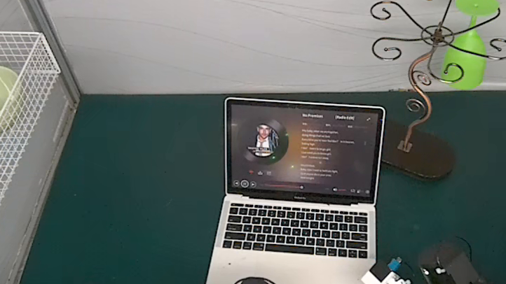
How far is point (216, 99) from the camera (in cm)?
98.7
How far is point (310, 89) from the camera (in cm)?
130.0
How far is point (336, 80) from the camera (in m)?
1.24
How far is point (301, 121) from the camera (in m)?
0.98
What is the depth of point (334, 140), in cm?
98.9
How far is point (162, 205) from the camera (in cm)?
103.8
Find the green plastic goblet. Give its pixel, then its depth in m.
(466, 54), 0.862 m
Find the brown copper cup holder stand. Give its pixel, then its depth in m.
(410, 147), 1.116 m
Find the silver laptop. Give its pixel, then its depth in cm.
(302, 197), 103.4 cm
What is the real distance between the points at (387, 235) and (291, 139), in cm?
25.9
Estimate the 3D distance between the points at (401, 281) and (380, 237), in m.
0.19
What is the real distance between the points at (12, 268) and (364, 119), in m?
0.75
